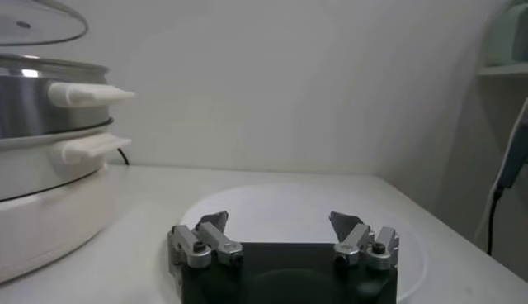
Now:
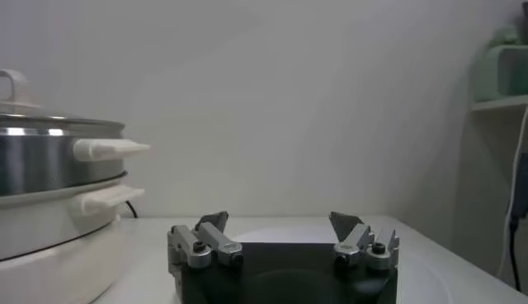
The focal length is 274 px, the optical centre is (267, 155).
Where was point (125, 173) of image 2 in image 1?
[111, 120]
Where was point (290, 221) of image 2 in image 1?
[281, 177]
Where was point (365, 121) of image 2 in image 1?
[367, 79]
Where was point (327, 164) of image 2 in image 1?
[322, 123]
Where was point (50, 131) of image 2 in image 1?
[24, 72]
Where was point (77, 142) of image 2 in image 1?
[52, 86]
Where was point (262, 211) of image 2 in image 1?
[254, 166]
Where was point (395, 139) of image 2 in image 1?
[395, 100]
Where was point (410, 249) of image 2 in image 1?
[395, 212]
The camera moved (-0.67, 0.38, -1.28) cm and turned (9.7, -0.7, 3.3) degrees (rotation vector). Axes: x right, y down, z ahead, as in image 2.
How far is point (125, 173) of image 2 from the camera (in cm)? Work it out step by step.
Match in image 1: (111, 120)
Lens distortion: small
Corrected for the turn = (111, 120) rotated by (-9.7, 0.7, -3.3) degrees = (116, 175)
Parallax in x = 116 - 125 = -9 px, too small to triangulate
Depth by eye ≈ 37.5 cm
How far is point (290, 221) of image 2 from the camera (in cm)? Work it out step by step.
Match in image 1: (281, 177)
Lens distortion: small
Corrected for the turn = (281, 177) rotated by (-9.7, 0.7, -3.3) degrees = (287, 224)
Parallax in x = 287 - 290 = -3 px, too small to triangulate
Depth by eye ≈ 64.8 cm
